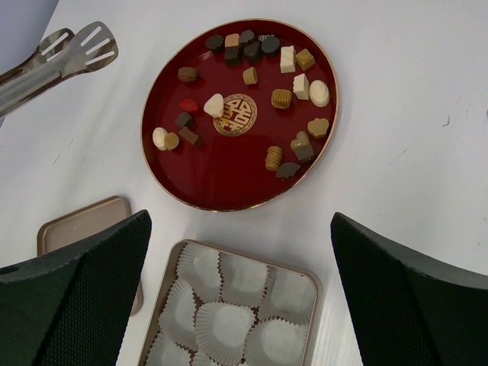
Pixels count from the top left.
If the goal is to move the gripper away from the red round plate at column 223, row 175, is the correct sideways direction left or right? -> right
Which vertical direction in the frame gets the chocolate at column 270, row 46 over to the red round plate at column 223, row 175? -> down
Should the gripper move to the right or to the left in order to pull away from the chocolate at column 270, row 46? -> left
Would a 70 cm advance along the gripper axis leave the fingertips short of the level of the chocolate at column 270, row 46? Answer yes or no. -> no
